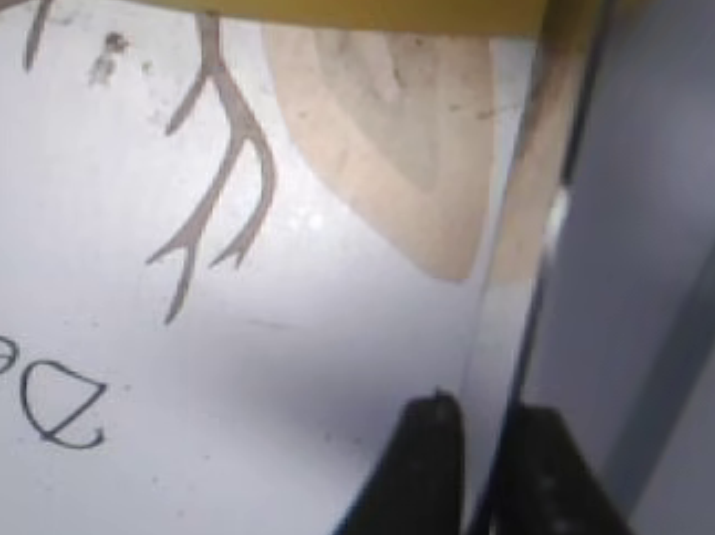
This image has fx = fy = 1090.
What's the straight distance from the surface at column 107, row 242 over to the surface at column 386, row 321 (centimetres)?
about 5.3 cm
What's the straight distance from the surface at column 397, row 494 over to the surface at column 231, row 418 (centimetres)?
about 11.2 cm
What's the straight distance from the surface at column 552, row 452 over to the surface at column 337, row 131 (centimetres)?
about 10.2 cm
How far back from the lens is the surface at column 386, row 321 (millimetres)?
about 201 mm
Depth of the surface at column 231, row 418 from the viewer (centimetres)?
about 20.7 cm
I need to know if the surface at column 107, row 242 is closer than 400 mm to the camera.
yes
